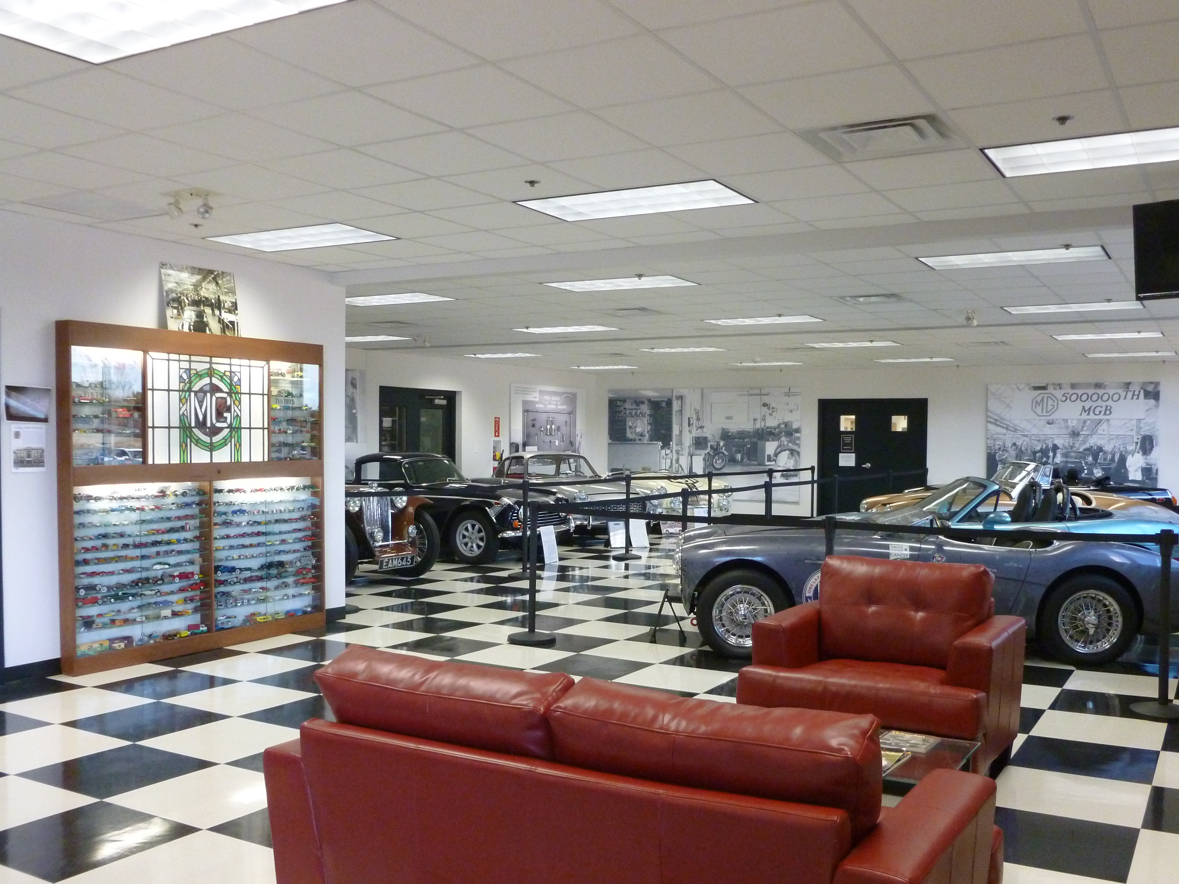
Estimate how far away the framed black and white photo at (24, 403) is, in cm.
634.0
